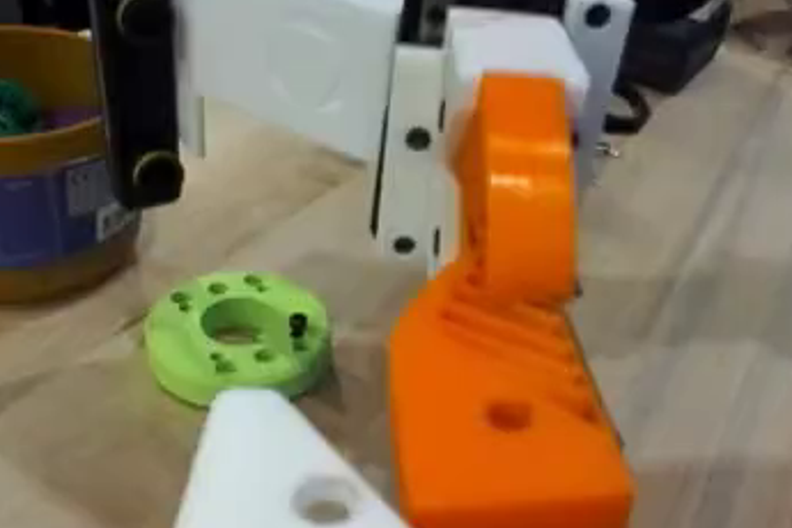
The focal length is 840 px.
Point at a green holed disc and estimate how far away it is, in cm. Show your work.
Position in the image: (239, 322)
Endpoints: (148, 345), (328, 327)
Size in pixels = sqrt((328 - 148)^2 + (345 - 327)^2) = 181 px
Real size: about 8.4 cm
Distance = focal length * real size / size in pixels = 840 * 8.4 / 181 = 39.0 cm
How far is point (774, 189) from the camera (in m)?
0.647
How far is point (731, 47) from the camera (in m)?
0.929
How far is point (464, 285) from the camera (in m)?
0.181
